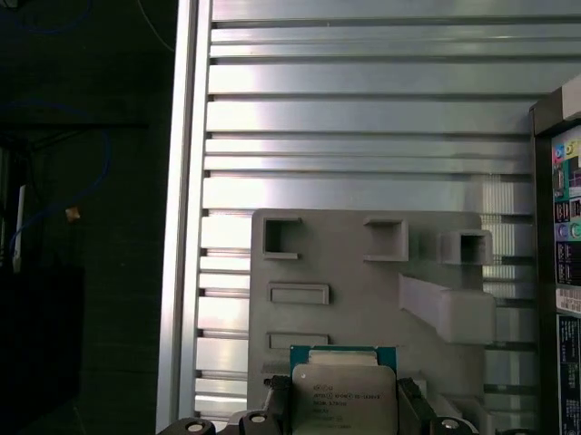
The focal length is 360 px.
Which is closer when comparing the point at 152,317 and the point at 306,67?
the point at 306,67

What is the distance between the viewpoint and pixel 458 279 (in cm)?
33.1

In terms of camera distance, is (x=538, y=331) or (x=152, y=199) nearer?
(x=538, y=331)

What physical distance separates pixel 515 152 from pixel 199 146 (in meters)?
0.31

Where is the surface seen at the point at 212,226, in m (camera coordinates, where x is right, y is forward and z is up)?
(-0.077, 0.356, -0.004)

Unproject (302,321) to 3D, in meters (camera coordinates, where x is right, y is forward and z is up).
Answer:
(0.011, 0.336, -0.093)

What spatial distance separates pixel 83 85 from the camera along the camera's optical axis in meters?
1.23

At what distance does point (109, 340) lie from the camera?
1.16 meters

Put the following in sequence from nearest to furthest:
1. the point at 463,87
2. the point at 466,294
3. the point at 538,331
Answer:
the point at 466,294 → the point at 538,331 → the point at 463,87

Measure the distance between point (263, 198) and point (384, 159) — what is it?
4.86 inches

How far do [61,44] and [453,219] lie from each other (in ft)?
4.80

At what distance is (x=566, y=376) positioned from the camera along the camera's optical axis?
1.004ft

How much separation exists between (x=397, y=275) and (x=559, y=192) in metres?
0.16

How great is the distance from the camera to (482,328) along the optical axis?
0.20m

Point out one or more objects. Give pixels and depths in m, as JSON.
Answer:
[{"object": "cpu", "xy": [342, 387], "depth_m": 0.130}]

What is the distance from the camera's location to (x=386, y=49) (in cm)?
35.4

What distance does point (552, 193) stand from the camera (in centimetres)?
31.7

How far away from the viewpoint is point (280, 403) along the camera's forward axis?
0.380ft
